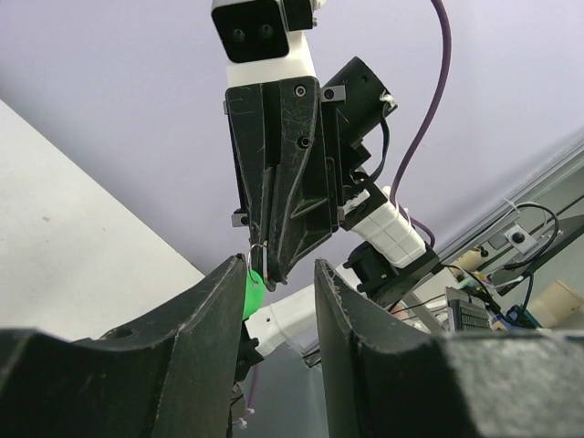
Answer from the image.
pixel (133, 277) z-depth: 68 centimeters
real distance pixel (122, 240) to pixel (331, 71): 54 centimeters
camera range to pixel (122, 240): 72 centimeters
est. distance pixel (255, 198) to pixel (250, 362): 42 centimeters
